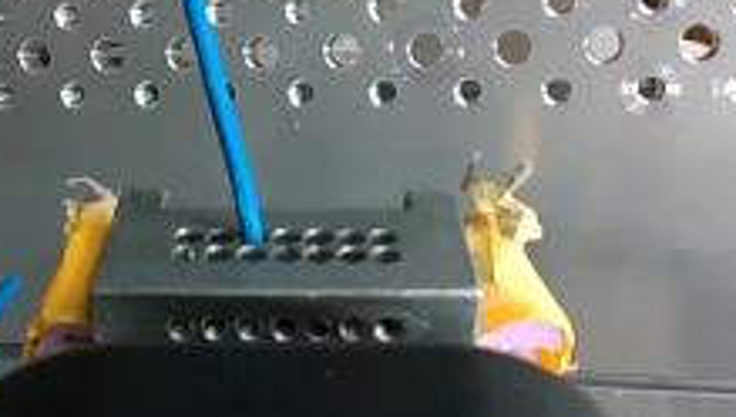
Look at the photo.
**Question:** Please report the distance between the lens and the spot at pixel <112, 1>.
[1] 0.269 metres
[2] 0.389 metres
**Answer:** 1

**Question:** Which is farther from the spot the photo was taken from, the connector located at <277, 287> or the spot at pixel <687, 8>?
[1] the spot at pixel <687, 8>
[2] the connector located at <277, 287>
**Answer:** 1

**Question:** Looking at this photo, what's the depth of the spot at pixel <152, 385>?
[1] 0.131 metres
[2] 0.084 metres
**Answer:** 2

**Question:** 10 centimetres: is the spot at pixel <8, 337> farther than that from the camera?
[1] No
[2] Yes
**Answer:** 2

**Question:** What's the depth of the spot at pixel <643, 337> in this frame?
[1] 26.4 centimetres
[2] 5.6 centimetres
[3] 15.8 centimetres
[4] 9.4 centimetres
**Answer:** 1

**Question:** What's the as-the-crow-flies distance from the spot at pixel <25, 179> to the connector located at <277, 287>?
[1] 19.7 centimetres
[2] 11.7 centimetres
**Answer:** 1

